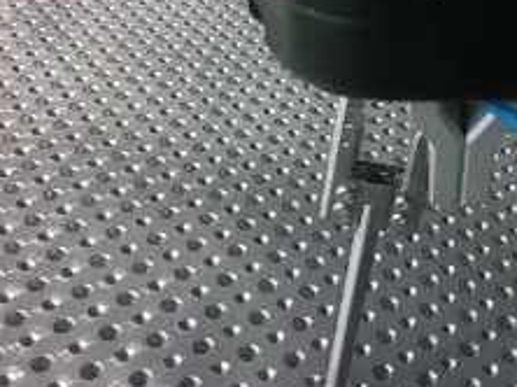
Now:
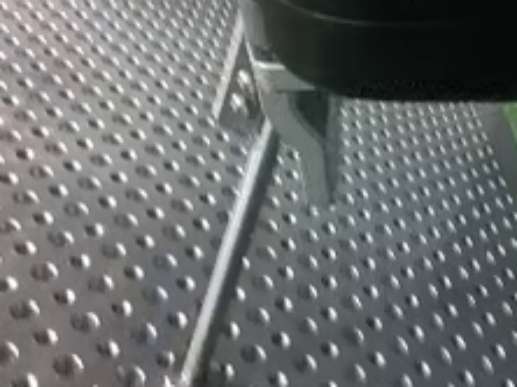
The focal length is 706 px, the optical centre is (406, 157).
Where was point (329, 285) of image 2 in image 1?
[448, 301]
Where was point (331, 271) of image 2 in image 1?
[450, 286]
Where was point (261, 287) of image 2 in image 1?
[388, 308]
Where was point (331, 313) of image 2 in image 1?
[451, 328]
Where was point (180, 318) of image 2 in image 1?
[322, 342]
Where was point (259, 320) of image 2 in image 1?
[387, 340]
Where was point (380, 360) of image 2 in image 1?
[494, 370]
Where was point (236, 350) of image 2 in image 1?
[369, 369]
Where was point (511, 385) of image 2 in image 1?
out of view
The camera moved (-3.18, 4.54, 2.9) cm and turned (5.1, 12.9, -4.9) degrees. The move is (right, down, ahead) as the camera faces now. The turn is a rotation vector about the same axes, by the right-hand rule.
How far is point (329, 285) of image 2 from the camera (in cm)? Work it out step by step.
Same point in image 1: (448, 301)
Lens distortion: small
With the camera's turn undone = (448, 301) rotated by (-5.1, -12.9, 4.9) degrees = (271, 367)
Parallax in y = 367 - 285 = 82 px
Pixels from centre = 367 - 157 = 210 px
Depth = (focal length * move down - pixels from centre * move ahead) / parallax = (706 * 4.54 - 210 * 2.9) / 82 = (3205.24 - 609) / 82 = 2596.24 / 82 = 31.7 cm
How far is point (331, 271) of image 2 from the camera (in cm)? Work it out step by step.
Same point in image 1: (450, 286)
Lens distortion: small
With the camera's turn undone = (450, 286) rotated by (-5.1, -12.9, 4.9) degrees = (275, 351)
Parallax in y = 351 - 271 = 80 px
Pixels from centre = 351 - 157 = 194 px
Depth = (focal length * move down - pixels from centre * move ahead) / parallax = (706 * 4.54 - 194 * 2.9) / 80 = (3205.24 - 562.6) / 80 = 2642.64 / 80 = 33.0 cm
